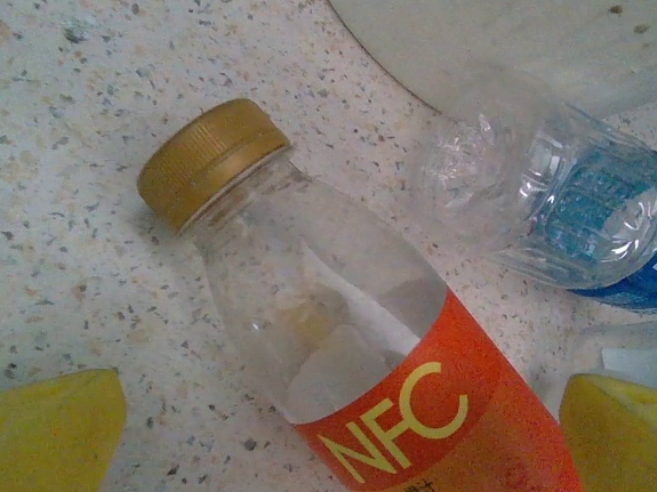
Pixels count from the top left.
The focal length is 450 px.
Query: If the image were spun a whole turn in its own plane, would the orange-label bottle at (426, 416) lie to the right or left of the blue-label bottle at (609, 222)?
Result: Left.
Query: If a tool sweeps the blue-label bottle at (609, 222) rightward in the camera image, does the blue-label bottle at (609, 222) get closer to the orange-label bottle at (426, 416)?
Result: No.
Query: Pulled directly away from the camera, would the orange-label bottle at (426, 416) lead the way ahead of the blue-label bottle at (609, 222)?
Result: No.
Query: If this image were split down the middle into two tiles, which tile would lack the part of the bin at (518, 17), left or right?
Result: Left.
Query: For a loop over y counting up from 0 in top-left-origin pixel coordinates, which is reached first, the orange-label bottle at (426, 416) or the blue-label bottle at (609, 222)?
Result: The blue-label bottle.
